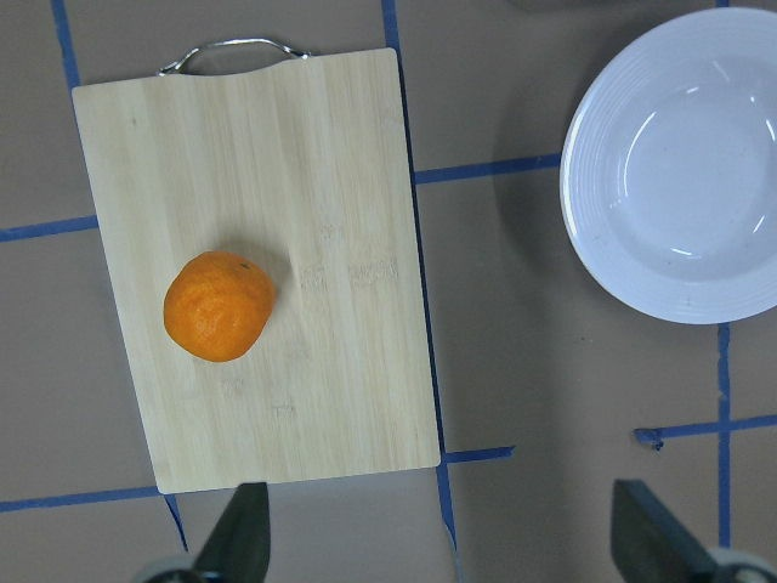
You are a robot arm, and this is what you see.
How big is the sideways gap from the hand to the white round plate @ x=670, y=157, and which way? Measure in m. right: 0.19
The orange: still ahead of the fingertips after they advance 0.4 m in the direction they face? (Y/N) N.
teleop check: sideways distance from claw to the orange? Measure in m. left: 0.12
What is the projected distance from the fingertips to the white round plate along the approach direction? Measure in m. 0.25
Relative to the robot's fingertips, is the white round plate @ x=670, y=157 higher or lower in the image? Higher.
